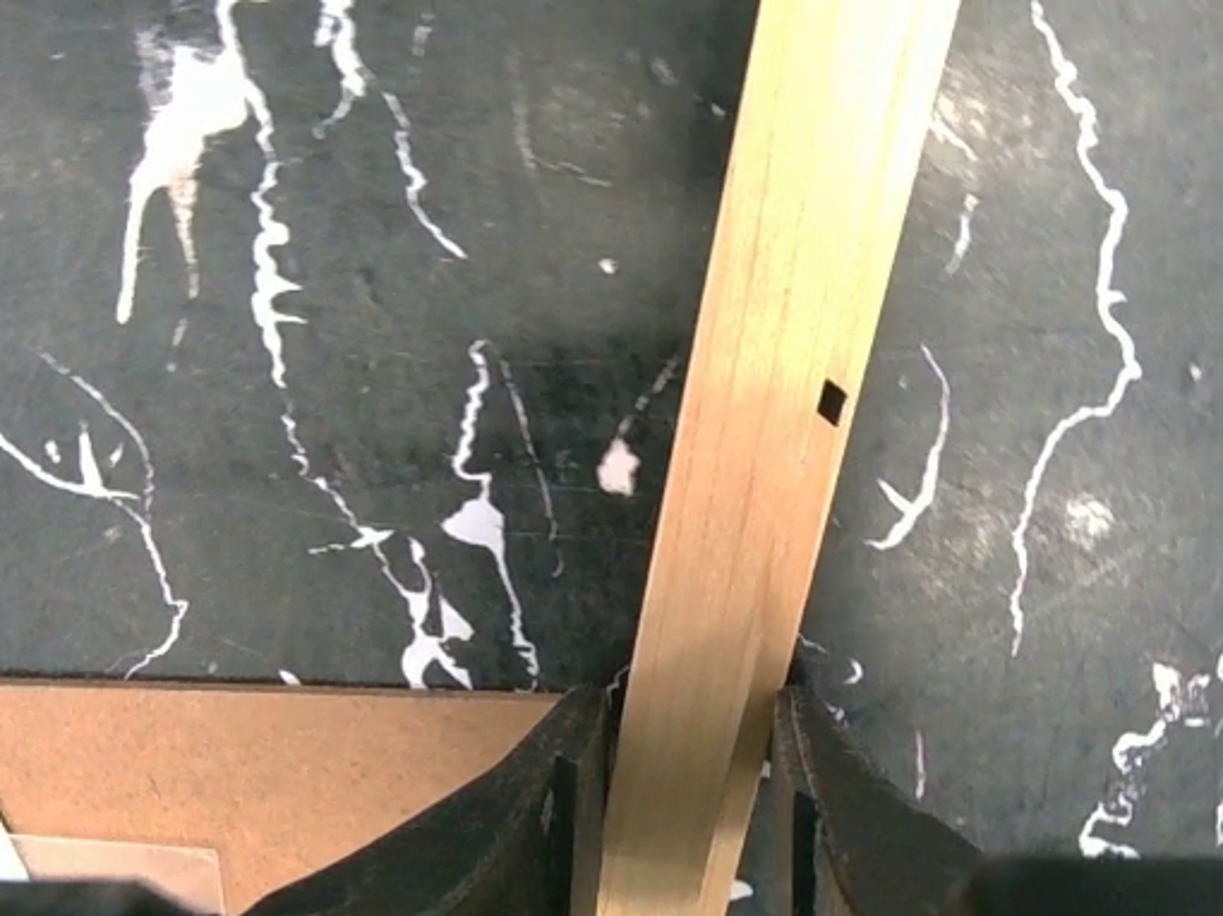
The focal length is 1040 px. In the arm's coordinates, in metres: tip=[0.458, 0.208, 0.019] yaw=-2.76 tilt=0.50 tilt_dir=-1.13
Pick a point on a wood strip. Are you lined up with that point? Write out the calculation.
Wood strip: at (850, 53)
Going straight down, the gripper lands at: (688, 708)
Error right in the picture ≈ 0.021 m
Error up in the picture ≈ 0.083 m
Picture right, in the arm's axes = (cos(yaw), sin(yaw)) = (cos(-2.76), sin(-2.76)) = (-0.928, -0.372)
Picture up, in the arm's axes = (-sin(yaw), cos(yaw)) = (0.372, -0.928)
Move = error right * picture right + error up * picture up = 0.021 * (-0.928, -0.372) + 0.083 * (0.372, -0.928) = (0.011, -0.085) m
New position = tip + move = (0.458, 0.208) + (0.011, -0.085) = (0.469, 0.123) m
Length of the move = sqrt(0.011^2 + (-0.085)^2) = 0.086 m
Lined up (within 0.02 m)? 0.086 >= 0.02, so no
